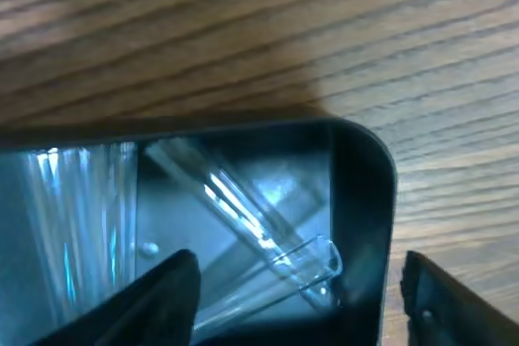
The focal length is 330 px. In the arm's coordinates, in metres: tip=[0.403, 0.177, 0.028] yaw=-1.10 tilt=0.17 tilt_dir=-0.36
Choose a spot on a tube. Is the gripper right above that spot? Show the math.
Tube: at (266, 227)
Going straight down, the gripper lands at: (289, 206)
Gap right in the picture ≈ -0.009 m
Gap up in the picture ≈ -0.010 m
Picture right, in the arm's axes = (cos(yaw), sin(yaw)) = (cos(-1.10), sin(-1.10)) = (0.454, -0.891)
Picture up, in the arm's axes = (-sin(yaw), cos(yaw)) = (0.891, 0.454)
Move = gap right × picture right + gap up × picture up = -0.009 × (0.454, -0.891) + (-0.010) × (0.891, 0.454) = (-0.013, 0.003) m
Target = tip + move = (0.403, 0.177) + (-0.013, 0.003) = (0.390, 0.180) m
Length of the move = √((-0.013)² + 0.003²) = 0.013 m
Lined up (within 0.02 m)? 0.013 < 0.02, so yes
